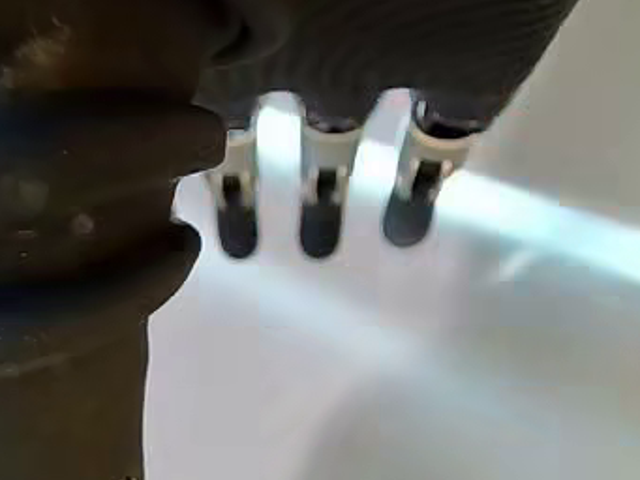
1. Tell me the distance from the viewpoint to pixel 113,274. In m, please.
0.061 m
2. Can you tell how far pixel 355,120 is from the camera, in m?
0.114 m
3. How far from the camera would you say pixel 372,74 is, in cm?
9.2 cm
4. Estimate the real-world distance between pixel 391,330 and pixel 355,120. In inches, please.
24.1 in
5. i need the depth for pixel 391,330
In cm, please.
70.5 cm
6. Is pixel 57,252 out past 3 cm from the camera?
Yes
